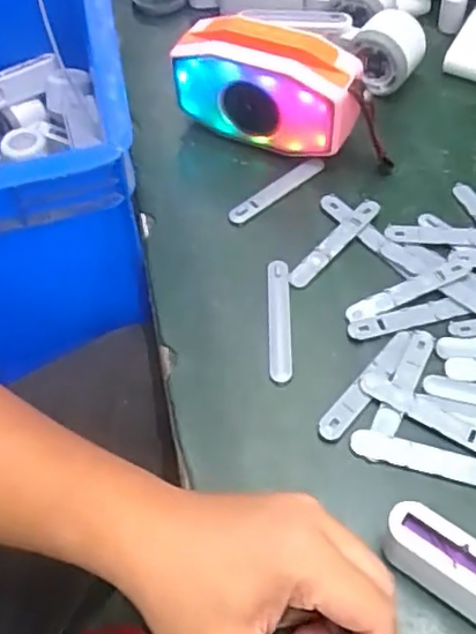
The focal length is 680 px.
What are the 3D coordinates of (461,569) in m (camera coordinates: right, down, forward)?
(0.110, 0.122, 0.343)

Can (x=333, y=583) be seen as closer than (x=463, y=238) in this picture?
Yes

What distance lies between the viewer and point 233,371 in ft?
1.478

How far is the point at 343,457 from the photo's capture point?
41.4 cm

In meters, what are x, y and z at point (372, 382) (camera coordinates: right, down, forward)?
(0.086, 0.040, 0.433)

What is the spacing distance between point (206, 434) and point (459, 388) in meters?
0.162

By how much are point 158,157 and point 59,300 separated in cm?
15.0

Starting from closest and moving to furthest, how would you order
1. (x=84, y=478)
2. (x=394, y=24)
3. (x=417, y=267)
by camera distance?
(x=84, y=478) < (x=417, y=267) < (x=394, y=24)

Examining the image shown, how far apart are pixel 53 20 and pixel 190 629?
0.685 meters

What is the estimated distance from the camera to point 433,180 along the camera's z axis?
1.746 ft

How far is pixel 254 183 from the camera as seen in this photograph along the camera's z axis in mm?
531

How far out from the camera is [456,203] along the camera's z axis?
0.517 m

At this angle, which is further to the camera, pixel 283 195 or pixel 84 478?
pixel 283 195

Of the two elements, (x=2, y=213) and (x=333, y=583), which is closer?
(x=333, y=583)

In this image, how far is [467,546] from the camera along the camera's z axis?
13.68 inches

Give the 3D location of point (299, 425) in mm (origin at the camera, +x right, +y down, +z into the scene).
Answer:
(39, 65, 425)

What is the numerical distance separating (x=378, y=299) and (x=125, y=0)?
0.431 metres

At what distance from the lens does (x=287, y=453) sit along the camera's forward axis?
41.7cm

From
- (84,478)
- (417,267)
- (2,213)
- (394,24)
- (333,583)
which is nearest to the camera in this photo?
(333,583)

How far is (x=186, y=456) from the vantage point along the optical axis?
0.421 meters

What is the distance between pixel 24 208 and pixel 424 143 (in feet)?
1.069

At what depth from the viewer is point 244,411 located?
1.431 feet

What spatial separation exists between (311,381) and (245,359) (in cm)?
4.6
